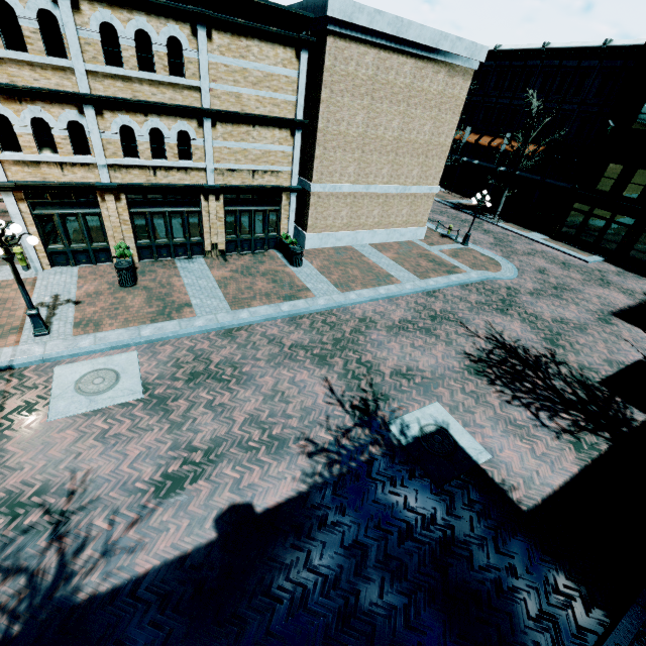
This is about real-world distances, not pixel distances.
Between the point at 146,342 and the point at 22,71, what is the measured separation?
9.14m

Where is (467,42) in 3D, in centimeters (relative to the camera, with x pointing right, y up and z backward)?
(725, 1401, -1616)

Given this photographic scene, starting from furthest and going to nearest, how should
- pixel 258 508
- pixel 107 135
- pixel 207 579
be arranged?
pixel 107 135 > pixel 258 508 > pixel 207 579

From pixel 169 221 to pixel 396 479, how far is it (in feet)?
44.9

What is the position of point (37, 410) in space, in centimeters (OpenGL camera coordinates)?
(-709, -217, -803)

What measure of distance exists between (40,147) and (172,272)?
5816 millimetres

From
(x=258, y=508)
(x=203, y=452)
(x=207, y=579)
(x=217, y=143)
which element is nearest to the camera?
(x=207, y=579)

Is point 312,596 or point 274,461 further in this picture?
point 274,461

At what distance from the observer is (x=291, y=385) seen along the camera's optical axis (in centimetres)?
984

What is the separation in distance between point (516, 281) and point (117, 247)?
20.6 m

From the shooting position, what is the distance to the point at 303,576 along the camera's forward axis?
5.95 metres

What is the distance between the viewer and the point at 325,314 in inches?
525

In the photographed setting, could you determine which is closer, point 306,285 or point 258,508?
point 258,508

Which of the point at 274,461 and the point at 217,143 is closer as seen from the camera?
the point at 274,461

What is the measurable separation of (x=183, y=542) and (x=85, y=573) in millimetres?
1563

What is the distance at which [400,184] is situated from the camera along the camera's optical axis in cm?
1928

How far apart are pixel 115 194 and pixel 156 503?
38.7 feet

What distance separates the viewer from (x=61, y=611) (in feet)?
17.0

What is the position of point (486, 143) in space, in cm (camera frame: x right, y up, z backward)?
(1724, 1895, -3416)

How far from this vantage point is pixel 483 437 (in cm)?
916

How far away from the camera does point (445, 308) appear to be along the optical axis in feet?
49.6

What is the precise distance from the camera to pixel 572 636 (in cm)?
575

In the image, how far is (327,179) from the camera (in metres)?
16.9
